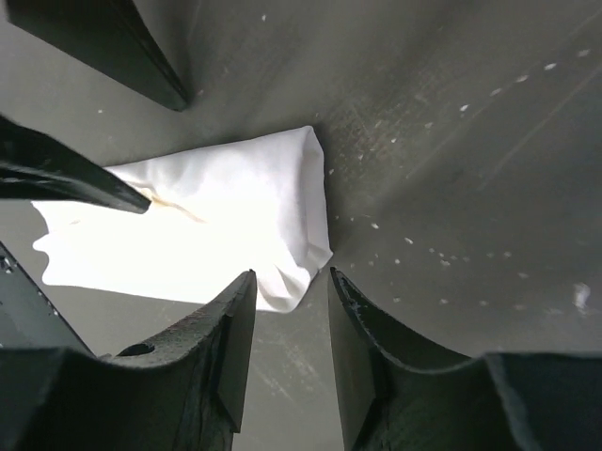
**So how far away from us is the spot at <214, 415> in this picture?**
74 millimetres

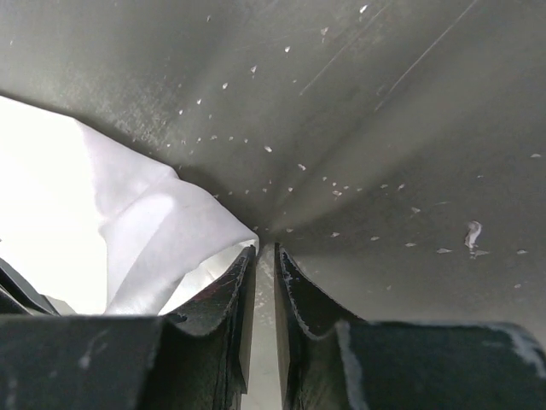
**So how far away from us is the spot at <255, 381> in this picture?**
200 millimetres

